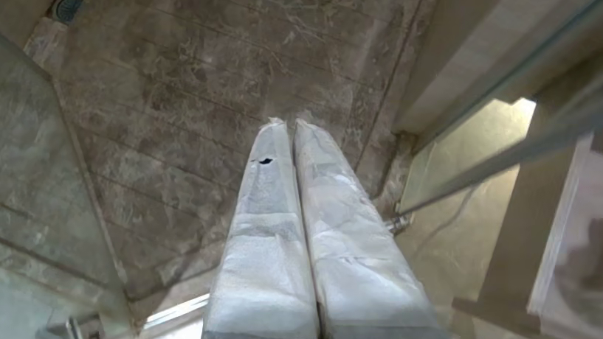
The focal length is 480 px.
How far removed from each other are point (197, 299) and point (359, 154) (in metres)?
0.44

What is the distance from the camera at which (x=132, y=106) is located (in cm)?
101.2

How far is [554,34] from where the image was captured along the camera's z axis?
1.764 ft

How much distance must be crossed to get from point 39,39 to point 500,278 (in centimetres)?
104.2

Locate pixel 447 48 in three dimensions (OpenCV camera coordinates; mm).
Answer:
(219, -185, 759)

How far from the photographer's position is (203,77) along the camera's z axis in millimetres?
1037

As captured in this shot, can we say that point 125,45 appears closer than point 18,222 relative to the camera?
No

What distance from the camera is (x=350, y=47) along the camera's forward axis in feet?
3.53

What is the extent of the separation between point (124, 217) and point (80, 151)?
176 mm

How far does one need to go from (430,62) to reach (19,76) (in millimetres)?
796

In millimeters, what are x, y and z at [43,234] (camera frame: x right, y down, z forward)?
(-525, 134, 928)

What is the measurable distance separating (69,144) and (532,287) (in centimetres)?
87.6

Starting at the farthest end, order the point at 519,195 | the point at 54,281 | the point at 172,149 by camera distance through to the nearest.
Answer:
the point at 172,149, the point at 54,281, the point at 519,195

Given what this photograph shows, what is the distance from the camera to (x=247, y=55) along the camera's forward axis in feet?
3.46

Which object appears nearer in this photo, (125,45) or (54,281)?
(54,281)

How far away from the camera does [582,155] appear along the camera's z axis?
26.06 inches

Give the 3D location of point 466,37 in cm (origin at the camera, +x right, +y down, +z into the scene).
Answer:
(21.2, -17.2, 65.0)

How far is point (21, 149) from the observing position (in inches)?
38.17

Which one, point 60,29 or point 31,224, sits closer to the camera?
point 31,224

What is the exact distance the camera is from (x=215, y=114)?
3.339 ft

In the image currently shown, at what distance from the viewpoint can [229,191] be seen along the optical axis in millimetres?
980

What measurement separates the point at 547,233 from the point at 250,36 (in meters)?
0.71

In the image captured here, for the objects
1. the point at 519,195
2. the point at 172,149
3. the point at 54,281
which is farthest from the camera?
the point at 172,149
